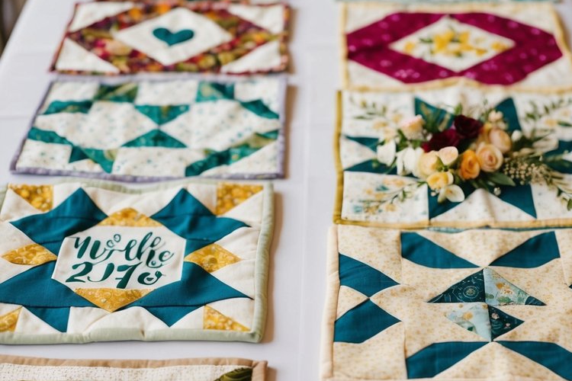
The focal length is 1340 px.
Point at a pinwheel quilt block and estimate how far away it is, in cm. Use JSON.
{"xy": [158, 129], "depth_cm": 190.2}
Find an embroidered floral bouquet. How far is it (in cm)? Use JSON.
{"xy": [477, 156], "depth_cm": 180.2}
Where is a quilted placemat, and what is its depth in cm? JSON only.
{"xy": [473, 161], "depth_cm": 179.2}
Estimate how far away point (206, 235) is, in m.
1.716
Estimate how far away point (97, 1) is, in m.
2.178
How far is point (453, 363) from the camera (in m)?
1.559
